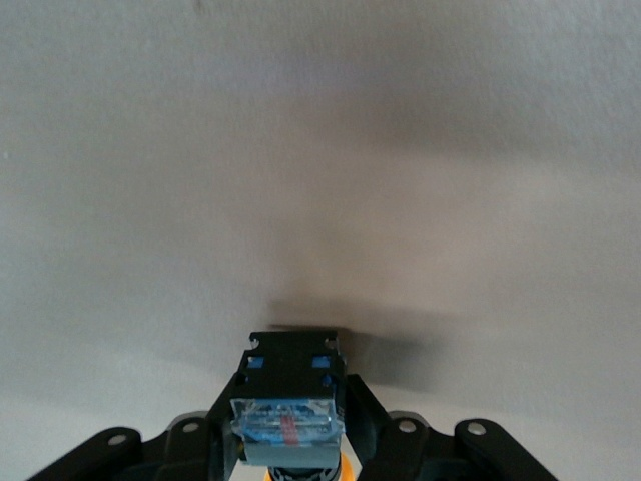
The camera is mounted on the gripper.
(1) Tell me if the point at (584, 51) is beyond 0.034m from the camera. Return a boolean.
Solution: true
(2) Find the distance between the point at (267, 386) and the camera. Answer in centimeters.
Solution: about 11.9cm
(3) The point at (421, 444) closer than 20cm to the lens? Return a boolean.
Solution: true
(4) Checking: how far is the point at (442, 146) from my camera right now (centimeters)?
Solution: about 9.9cm
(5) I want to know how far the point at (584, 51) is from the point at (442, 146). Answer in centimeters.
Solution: about 3.4cm
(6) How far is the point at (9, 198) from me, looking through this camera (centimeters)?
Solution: about 13.3cm
